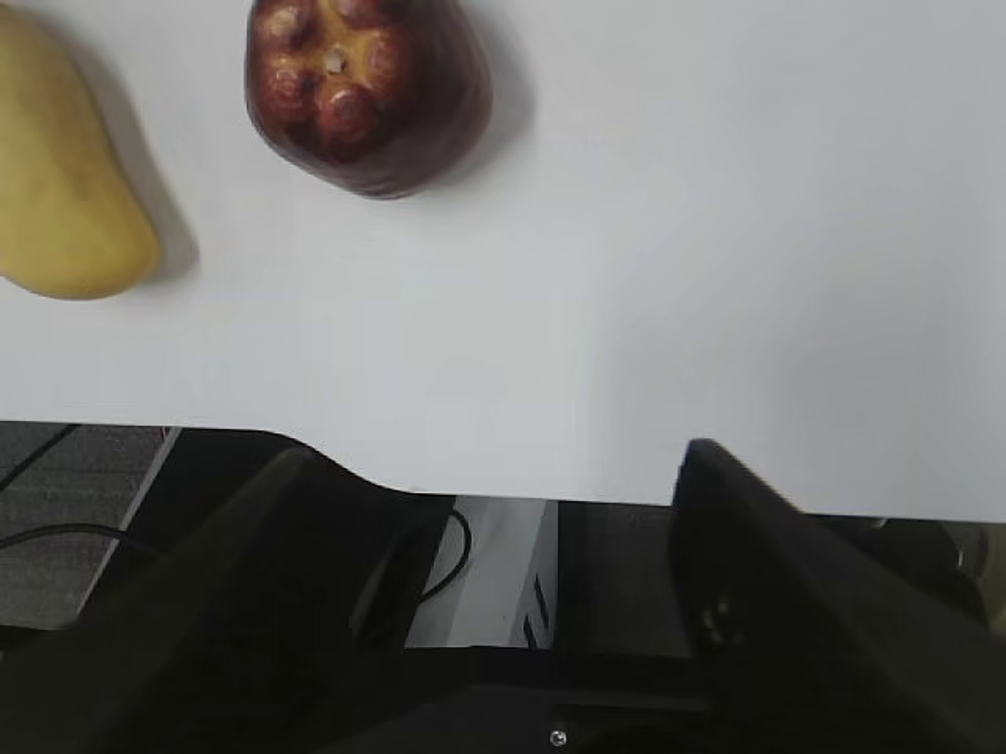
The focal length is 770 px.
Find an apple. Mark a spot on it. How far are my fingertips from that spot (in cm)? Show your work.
Where the fingertips would meet: at (499, 510), depth ~ 12.1 cm
Apple: at (368, 93), depth ~ 19.4 cm
Ahead = object depth - fingertip depth = 19.4 - 12.1 = 7.3 cm
Right of the fingertips ~ -3.3 cm
Down from the fingertips ~ -8.9 cm
Total distance = sqrt(ahead**2 + right**2 + down**2) = sqrt(7.3**2 + (-3.3)**2 + (-8.9)**2) = 12.0 cm
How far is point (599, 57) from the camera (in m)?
0.253
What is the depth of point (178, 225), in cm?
28.7
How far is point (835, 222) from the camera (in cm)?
25.7
